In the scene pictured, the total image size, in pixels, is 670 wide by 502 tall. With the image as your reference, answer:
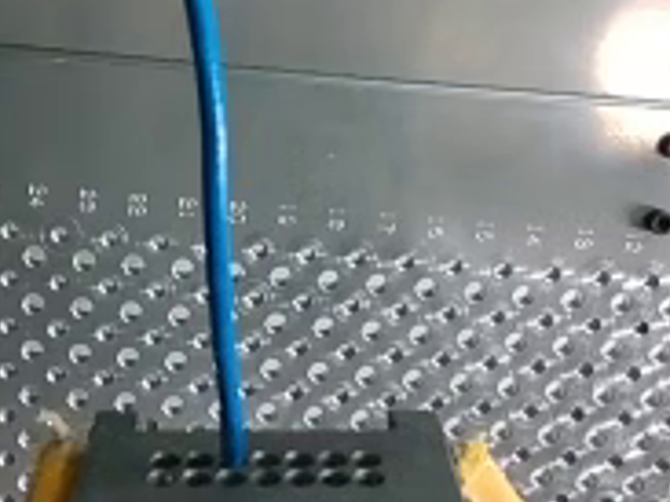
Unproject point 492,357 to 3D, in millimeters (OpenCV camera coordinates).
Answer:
(65, 44, 464)

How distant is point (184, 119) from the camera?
1.410ft

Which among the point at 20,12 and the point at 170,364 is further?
the point at 170,364

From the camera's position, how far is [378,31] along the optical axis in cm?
42.8

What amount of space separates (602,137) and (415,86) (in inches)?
3.00

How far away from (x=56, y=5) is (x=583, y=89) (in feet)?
0.669

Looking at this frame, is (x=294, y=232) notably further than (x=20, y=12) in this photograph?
Yes

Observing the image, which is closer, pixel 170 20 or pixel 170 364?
pixel 170 20

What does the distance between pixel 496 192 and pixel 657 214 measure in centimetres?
6.4

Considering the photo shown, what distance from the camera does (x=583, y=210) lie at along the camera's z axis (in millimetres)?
452

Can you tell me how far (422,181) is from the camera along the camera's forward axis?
0.444 metres

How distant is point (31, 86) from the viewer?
422 millimetres

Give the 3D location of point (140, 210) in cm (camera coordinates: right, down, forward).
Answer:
(-7.7, -1.6, 43.7)

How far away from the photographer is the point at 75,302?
0.445 m

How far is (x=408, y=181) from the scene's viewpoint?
0.443m

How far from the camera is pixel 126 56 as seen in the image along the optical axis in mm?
424

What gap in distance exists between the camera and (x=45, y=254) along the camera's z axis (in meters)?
0.438

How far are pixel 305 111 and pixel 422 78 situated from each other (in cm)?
4.7

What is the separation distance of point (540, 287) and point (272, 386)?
11.7 cm

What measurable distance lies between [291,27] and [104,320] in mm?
139

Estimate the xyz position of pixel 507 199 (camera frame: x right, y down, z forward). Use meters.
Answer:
(0.068, -0.020, 0.448)
